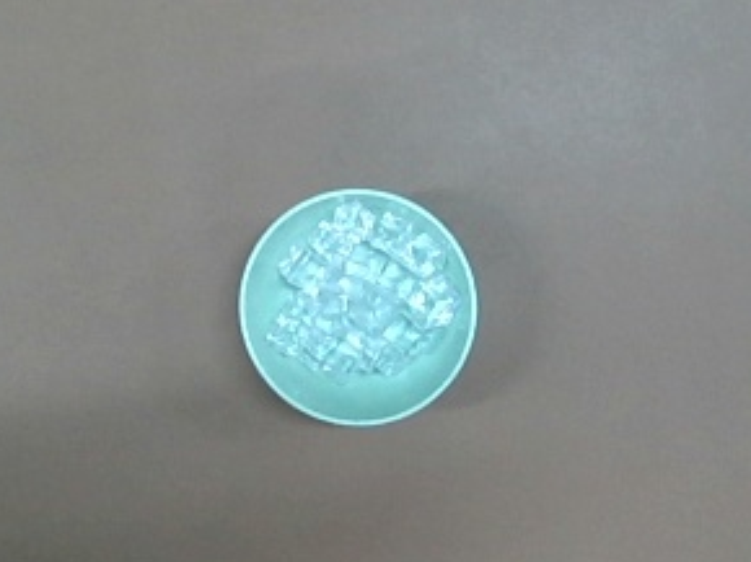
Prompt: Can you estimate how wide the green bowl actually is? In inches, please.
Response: That'd be about 5.5 inches.

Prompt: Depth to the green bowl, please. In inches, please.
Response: 23.0 inches or so.

